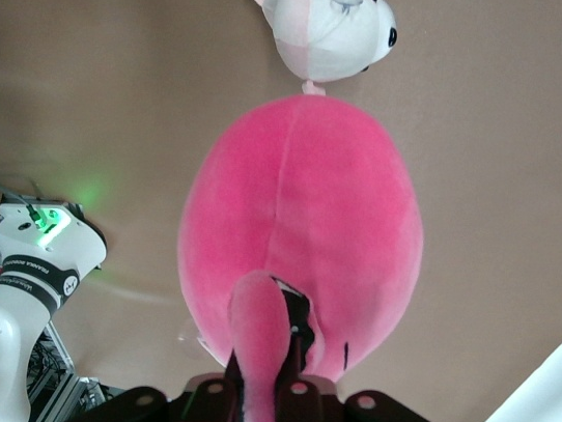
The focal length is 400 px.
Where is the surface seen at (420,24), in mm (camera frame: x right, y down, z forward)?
(158, -211, 454)

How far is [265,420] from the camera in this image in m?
0.120

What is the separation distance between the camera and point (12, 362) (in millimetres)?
568

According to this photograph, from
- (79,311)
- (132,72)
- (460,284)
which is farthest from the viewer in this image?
(79,311)

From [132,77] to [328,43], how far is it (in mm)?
326

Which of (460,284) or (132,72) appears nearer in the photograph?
(132,72)

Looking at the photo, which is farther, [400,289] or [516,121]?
[516,121]

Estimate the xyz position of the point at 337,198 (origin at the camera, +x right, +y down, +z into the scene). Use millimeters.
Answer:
(25, -5, 180)

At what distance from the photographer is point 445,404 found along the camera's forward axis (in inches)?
38.43

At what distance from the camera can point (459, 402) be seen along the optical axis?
0.956 metres

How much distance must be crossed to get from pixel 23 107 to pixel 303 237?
0.632 m

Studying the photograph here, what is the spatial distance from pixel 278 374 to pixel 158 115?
0.530m

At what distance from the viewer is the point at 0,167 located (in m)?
0.716

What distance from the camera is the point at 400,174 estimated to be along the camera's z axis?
0.196 meters

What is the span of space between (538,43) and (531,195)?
0.216m

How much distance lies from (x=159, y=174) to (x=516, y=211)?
1.823 ft

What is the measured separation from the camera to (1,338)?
0.558 meters

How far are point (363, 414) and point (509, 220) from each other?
1.944 feet

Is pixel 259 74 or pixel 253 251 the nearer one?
pixel 253 251

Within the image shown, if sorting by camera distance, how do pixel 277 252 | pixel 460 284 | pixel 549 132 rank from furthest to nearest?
pixel 460 284, pixel 549 132, pixel 277 252

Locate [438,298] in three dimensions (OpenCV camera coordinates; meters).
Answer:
(0.292, 0.162, 0.732)

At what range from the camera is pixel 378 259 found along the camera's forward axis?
0.180 metres

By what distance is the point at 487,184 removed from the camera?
0.567 m
